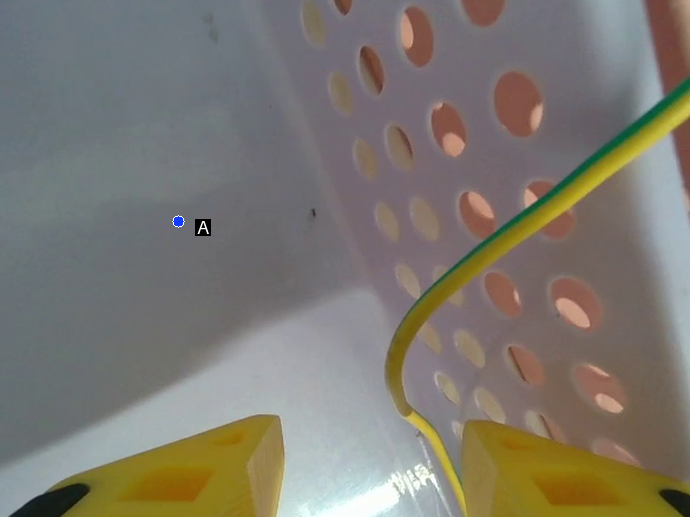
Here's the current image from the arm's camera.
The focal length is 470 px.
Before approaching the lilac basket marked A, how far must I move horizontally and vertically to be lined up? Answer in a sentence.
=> For a straight-on approach to the lilac basket marked A, shift the end effector 4.5 centimeters to the left and 3.6 centimeters up.
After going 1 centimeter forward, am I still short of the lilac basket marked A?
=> Yes.
